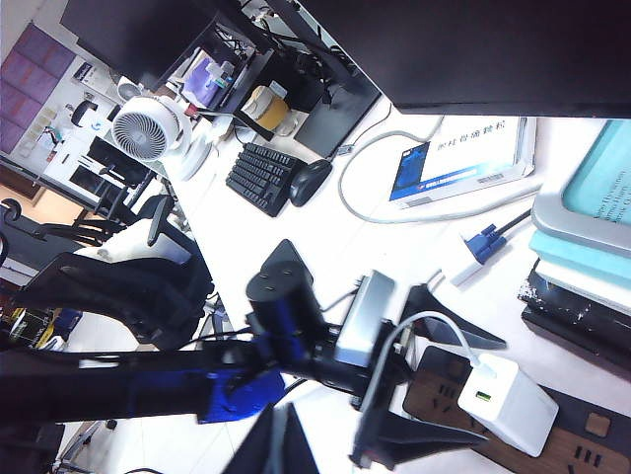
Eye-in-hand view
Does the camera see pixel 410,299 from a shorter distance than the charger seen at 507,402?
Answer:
Nope
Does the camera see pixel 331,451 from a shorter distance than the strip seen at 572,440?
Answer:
Nope
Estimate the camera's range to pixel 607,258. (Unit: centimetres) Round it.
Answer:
31
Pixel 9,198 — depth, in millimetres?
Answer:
2945
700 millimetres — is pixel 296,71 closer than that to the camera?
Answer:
Nope
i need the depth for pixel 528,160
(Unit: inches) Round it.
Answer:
20
